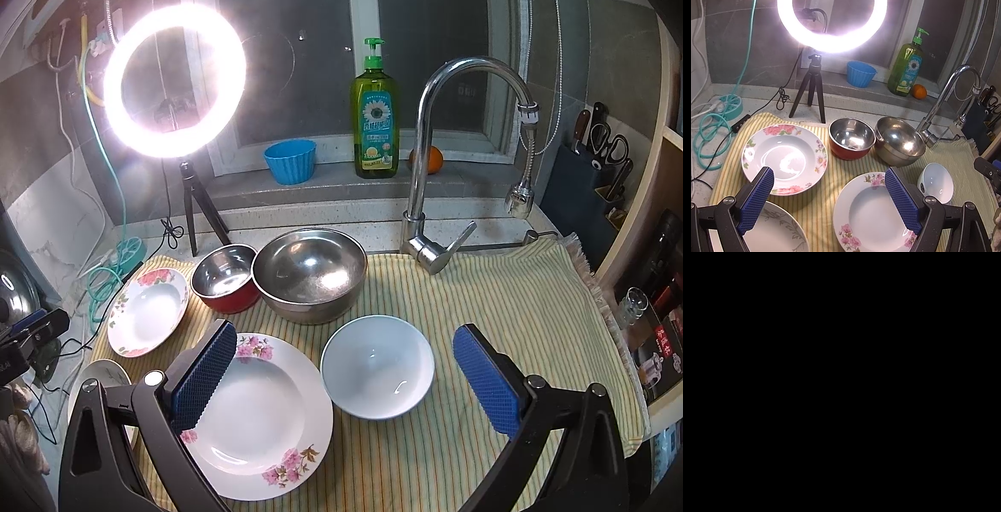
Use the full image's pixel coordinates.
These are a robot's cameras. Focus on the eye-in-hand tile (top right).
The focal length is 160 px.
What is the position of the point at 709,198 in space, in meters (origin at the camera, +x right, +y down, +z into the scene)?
(-0.255, 0.143, 0.187)

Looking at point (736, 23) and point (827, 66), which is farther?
point (827, 66)

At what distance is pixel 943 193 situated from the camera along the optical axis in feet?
1.004

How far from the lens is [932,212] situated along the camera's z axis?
2.46 inches

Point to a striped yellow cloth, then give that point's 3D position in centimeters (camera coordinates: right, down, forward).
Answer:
[822,200], at (-4.2, 14.1, 26.9)

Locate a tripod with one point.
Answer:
(812, 94)

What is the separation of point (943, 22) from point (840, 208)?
0.837 metres

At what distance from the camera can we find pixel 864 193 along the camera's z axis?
0.947 feet

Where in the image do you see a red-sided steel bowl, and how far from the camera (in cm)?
(851, 138), 38.8 cm

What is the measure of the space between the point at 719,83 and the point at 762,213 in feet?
1.668

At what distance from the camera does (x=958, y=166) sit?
444mm

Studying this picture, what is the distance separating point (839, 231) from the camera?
0.211 m

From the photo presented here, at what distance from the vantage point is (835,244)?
213 mm

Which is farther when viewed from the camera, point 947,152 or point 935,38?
point 935,38

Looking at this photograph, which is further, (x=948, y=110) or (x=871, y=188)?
(x=948, y=110)

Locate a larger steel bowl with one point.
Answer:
(899,141)

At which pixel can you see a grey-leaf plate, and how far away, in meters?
(779, 244), 0.184 meters

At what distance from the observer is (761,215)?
20.6 centimetres

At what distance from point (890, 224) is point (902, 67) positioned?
1.632 ft

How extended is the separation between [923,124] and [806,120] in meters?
0.385

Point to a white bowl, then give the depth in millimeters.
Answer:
[937,184], 329 millimeters

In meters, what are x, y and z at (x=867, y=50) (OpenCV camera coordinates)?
(0.093, -0.302, 0.575)

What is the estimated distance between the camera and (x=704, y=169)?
0.801 feet
